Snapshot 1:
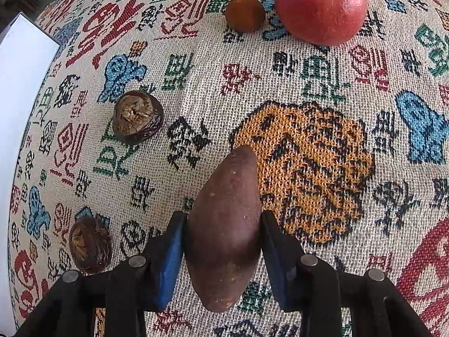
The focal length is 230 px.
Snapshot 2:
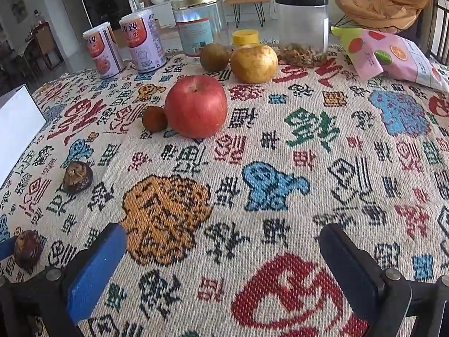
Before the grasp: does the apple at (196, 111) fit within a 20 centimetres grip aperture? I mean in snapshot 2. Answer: yes
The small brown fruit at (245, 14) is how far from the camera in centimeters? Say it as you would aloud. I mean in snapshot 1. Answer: fourteen centimetres
